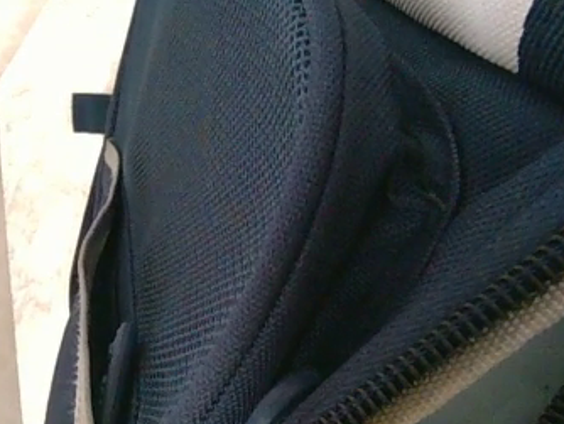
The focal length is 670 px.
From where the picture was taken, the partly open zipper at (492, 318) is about 77 millimetres away.
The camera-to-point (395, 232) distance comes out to 106 millimetres.
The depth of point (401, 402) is 80 millimetres.
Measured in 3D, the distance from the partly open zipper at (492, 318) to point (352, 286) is 30 millimetres.
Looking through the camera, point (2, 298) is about 710 millimetres away.
